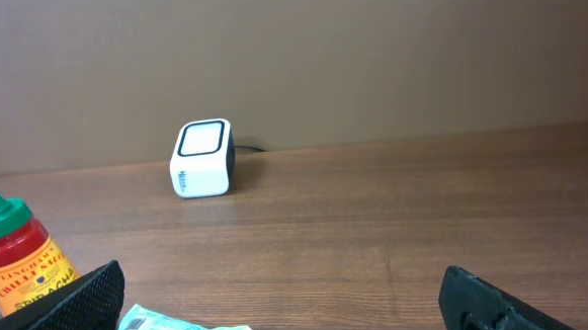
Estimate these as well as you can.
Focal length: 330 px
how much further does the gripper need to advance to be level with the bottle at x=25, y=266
108 mm
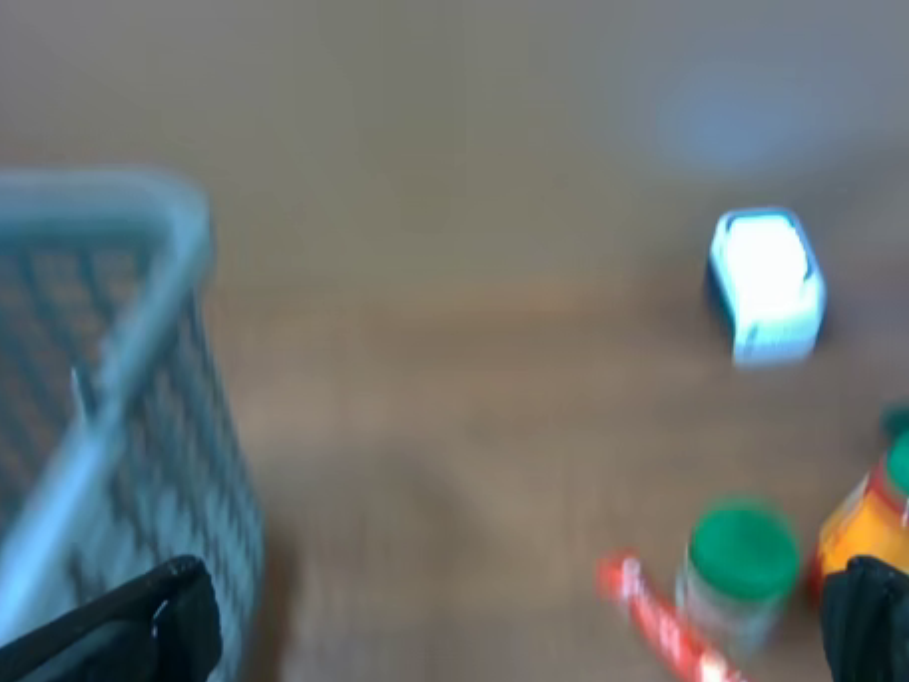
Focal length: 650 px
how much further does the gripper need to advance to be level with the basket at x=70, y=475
111 mm
